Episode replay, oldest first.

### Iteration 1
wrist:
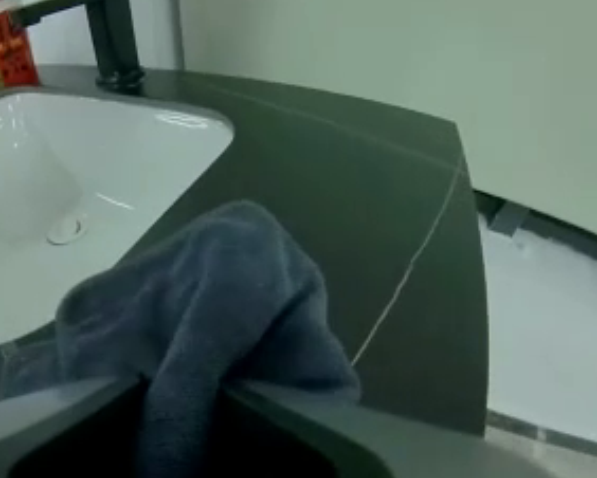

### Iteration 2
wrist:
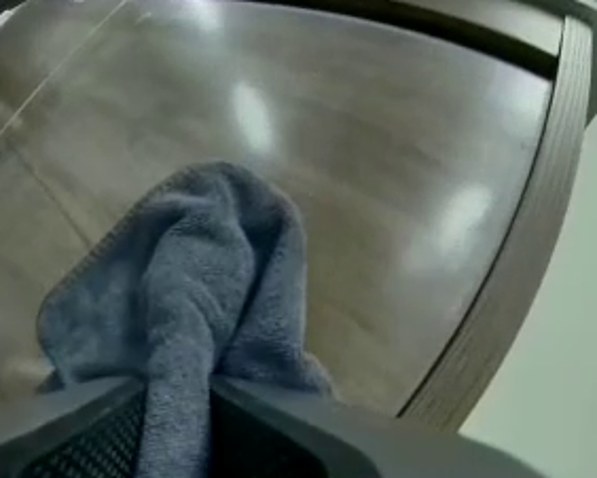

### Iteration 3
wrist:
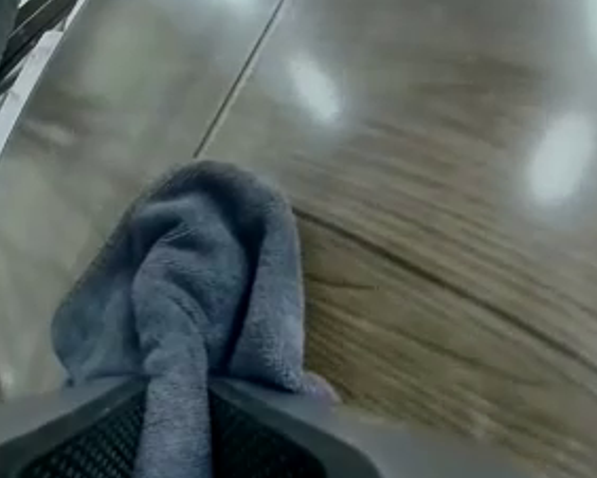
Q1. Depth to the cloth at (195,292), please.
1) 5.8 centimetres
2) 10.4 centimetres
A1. 2) 10.4 centimetres

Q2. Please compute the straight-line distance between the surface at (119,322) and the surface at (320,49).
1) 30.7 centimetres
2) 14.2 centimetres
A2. 2) 14.2 centimetres

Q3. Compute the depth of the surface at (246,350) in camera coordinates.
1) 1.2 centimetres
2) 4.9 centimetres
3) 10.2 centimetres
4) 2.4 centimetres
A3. 3) 10.2 centimetres

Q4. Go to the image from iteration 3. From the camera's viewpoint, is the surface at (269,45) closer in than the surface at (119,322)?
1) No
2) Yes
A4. 1) No

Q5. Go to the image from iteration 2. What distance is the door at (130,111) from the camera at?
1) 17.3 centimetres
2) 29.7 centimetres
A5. 1) 17.3 centimetres

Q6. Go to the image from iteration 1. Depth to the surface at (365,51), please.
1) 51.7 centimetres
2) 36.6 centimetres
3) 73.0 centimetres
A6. 1) 51.7 centimetres

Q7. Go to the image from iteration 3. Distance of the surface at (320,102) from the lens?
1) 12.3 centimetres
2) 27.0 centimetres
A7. 1) 12.3 centimetres

